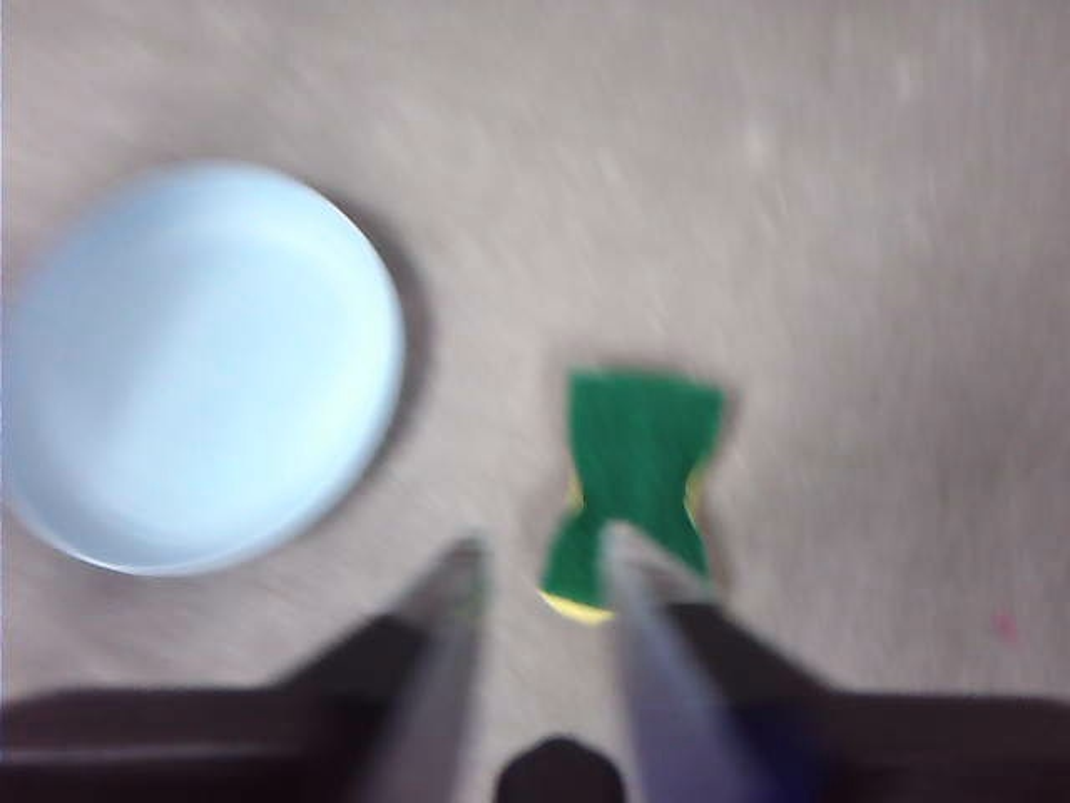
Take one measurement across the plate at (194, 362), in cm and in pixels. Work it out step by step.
Physical span ≈ 20.3 cm
Edge pixels: (206, 164), (206, 571)
Apparent span = 571 - 164 = 407 px
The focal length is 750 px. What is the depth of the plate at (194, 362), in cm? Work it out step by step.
Depth = focal length * physical span / apparent span = 750 * 20.3 / 407 = 37.4 cm
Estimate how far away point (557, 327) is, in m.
0.368
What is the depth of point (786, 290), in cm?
36.1
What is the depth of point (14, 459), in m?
0.346
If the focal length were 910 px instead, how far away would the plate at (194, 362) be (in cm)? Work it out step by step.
Depth = focal length * physical span / apparent span = 910 * 20.3 / 407 = 45.4 cm
